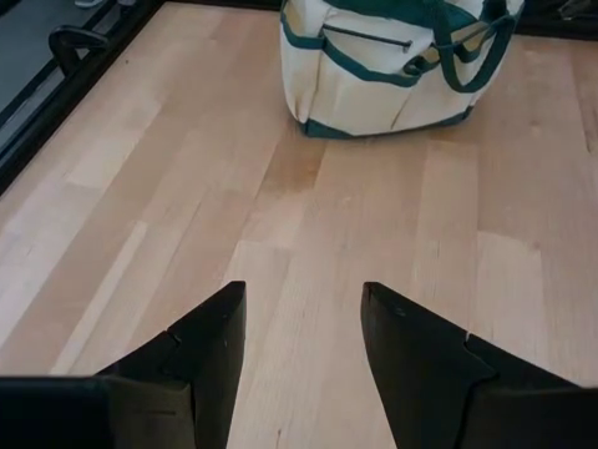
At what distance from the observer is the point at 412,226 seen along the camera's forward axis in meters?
0.345

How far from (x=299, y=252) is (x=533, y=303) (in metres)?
0.176

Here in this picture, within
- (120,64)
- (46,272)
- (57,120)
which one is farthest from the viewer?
(120,64)

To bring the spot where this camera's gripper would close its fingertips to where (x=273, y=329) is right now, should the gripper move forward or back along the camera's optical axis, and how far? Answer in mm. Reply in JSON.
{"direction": "forward", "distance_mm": 182}

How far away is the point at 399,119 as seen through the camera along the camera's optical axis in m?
0.370

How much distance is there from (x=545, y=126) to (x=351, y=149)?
0.631ft

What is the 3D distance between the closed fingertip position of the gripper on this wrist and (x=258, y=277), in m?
0.210

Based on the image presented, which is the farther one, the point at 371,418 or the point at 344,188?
the point at 344,188

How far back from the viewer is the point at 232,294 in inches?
3.66

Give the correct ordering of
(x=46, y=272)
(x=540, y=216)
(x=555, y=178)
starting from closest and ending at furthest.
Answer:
(x=46, y=272) < (x=540, y=216) < (x=555, y=178)

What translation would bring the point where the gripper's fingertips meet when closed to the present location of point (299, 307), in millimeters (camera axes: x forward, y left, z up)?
(192, 1, -42)

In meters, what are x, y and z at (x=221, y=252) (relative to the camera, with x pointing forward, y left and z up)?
(0.329, 0.065, -0.023)

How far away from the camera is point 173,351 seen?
6.4cm

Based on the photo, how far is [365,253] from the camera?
1.081 ft

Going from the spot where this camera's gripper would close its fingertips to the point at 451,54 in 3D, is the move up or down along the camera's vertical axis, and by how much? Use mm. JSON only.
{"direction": "up", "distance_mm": 145}

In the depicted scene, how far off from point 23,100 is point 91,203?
6.278 feet

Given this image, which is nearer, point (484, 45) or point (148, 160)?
point (484, 45)

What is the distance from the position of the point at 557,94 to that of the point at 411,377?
47.0cm

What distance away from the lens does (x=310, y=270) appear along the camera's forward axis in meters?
0.320

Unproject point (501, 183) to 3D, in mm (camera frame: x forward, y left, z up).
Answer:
(373, -178, 36)

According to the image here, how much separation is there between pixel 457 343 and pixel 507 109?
42.5 centimetres

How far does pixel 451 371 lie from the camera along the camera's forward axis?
0.214ft

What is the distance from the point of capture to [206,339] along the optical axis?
0.069 m

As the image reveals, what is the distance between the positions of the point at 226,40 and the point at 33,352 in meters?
0.415

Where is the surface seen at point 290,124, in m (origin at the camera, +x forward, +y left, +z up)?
(0.419, 0.010, 0.104)

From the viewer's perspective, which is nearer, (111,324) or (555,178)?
(111,324)

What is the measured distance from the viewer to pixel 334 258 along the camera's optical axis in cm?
32.7
